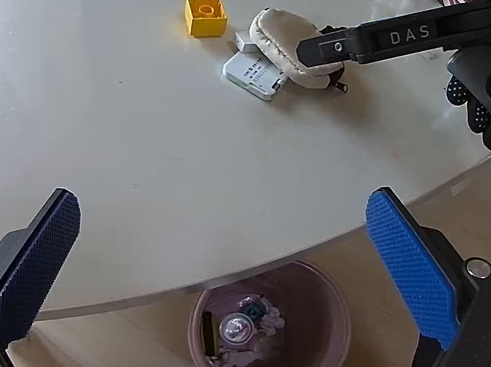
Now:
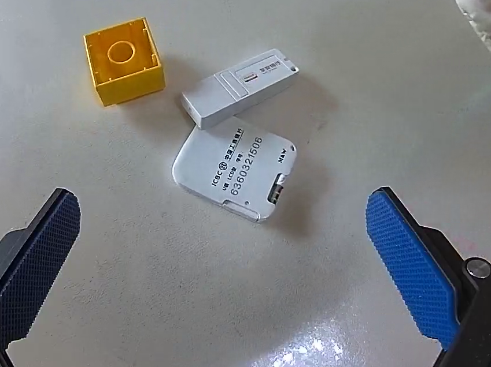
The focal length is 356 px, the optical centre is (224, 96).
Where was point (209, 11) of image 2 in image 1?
[250, 10]
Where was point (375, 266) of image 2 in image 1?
[330, 140]
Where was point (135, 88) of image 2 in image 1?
[210, 28]
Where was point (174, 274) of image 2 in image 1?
[216, 114]
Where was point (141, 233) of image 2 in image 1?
[201, 92]
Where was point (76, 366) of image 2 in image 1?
[142, 155]
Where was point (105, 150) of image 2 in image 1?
[186, 54]
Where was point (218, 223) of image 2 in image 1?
[244, 96]
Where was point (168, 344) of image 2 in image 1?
[205, 149]
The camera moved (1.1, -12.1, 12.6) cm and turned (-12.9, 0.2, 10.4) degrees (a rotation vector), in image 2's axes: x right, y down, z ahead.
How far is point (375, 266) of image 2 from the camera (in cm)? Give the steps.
In image 1: (330, 140)
Lens distortion: too large to triangulate
Estimated depth ≈ 14.1 cm
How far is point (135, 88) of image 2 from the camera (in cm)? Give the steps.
In image 1: (210, 28)
Lens distortion: small
Corrected for the turn = (210, 28) rotated by (12.9, -0.2, -10.4) degrees = (187, -56)
Parallax in y = -56 - 88 = -144 px
Pixels from centre = -56 - 96 = -152 px
Depth = (focal length · move down - pixels from centre · move ahead) / parallax = (356 · (-12.1) - (-152) · 12.6) / (-144) = (-4307.6 - (-1915.2)) / (-144) = -2392.4 / (-144) = 16.6 cm
